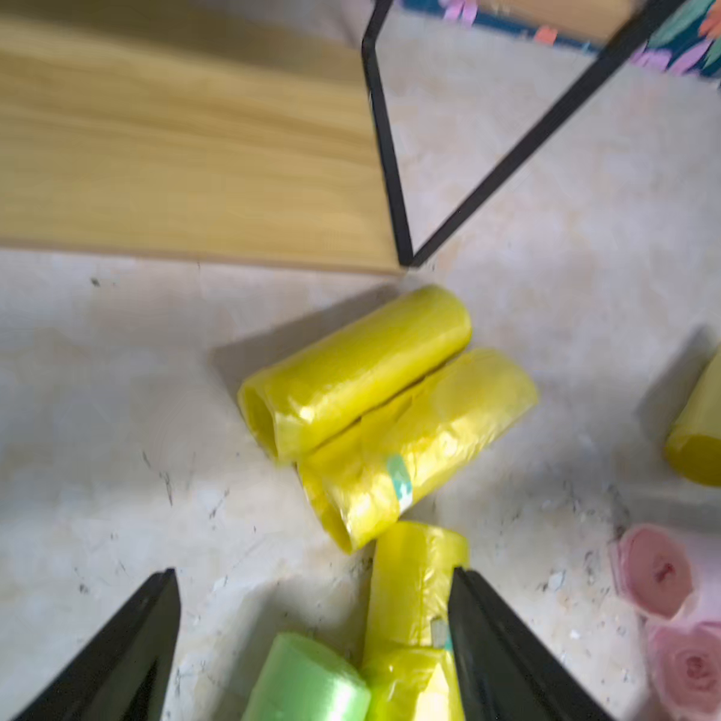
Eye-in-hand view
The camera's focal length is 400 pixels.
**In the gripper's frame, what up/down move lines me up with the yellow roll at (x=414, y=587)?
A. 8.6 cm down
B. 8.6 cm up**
A

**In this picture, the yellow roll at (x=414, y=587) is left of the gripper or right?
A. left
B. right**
B

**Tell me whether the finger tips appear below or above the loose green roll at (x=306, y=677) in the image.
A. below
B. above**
B

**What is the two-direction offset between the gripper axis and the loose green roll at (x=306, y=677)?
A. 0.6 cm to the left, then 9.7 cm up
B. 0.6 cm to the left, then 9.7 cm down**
B

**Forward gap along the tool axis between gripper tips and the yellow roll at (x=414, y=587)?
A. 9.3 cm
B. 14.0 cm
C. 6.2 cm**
C

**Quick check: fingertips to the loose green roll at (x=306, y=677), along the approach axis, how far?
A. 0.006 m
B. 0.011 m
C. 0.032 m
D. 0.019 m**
C

